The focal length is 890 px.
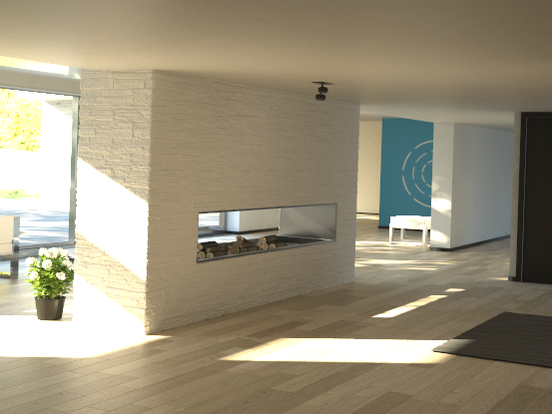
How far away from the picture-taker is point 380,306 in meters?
8.16

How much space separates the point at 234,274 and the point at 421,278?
3.31m

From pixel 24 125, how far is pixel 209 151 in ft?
15.0

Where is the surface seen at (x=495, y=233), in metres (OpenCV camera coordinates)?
(3.86, 0.47, 15.57)

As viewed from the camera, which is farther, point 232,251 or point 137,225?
point 232,251

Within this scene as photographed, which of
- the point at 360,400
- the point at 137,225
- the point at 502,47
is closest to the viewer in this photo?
the point at 502,47

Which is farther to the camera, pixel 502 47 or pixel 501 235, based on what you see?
pixel 501 235

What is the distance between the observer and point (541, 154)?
32.9 feet

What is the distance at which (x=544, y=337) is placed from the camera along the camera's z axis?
6.86m

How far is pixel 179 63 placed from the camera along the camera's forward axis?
19.6 ft

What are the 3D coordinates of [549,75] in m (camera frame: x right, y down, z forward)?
(1.86, -0.89, 5.95)

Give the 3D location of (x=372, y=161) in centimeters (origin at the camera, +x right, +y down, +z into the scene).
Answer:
(239, -114, 2179)

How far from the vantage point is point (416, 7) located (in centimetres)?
350

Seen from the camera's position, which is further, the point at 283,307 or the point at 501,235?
the point at 501,235

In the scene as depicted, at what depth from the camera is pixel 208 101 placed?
279 inches

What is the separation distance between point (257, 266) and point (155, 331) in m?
1.51

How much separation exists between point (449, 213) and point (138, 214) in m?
7.71

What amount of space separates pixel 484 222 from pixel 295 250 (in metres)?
7.20

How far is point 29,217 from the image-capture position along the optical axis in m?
11.1

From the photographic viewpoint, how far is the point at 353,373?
5.59 metres

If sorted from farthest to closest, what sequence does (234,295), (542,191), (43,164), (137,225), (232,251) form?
(43,164), (542,191), (232,251), (234,295), (137,225)

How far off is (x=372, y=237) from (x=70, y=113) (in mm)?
6074

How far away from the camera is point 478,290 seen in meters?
9.37
